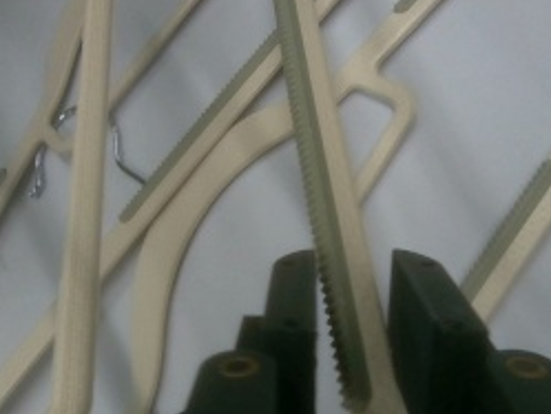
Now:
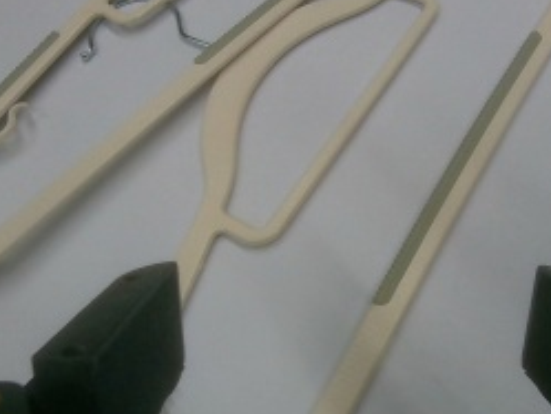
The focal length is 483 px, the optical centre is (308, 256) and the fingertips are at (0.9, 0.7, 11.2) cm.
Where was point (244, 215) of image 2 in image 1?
out of view
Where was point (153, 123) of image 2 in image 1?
[87, 290]
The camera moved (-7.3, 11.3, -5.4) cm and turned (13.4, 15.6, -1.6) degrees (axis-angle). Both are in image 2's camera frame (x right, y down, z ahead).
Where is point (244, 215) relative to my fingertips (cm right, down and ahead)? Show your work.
Match in image 1: out of view, so can't triangulate
Depth by eye ≈ 19.5 cm
Right of the camera = (x − centre x) × depth / focal length = (244 − 308) × 19.5 / 483 = -2.6 cm
Down from the camera = (y − centre y) × depth / focal length = (215 − 256) × 19.5 / 483 = -1.7 cm
Offset = (right, down, depth) − fingertips = (-2.6, -1.7, 19.5) − (0.9, 0.7, 11.2) = (-3.5, -2.4, 8.3) cm
Between the fingers? no
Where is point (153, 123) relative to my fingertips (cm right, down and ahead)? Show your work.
Match in image 1: (87, 290)
Lens distortion: small
Corrected for the turn = (87, 290) rotated by (-13.4, -15.6, 1.6) degrees = (-121, 417)
Disparity in y = 417 − 123 = 294 px
Pixels from centre = 417 − 256 = 161 px
Depth = (focal length × move down − pixels from centre × move ahead) / disparity = (483 × 11.3 − 161 × (-5.4)) / 294 = (5457.9 − (-869.4)) / 294 = 6327.3 / 294 = 21.5 cm
Right of the camera = (x − centre x) × depth / focal length = (153 − 308) × 21.5 / 483 = -6.9 cm
Down from the camera = (y − centre y) × depth / focal length = (123 − 256) × 21.5 / 483 = -5.9 cm
Offset = (right, down, depth) − fingertips = (-6.9, -5.9, 21.5) − (0.9, 0.7, 11.2) = (-7.8, -6.6, 10.3) cm
Between the fingers? no
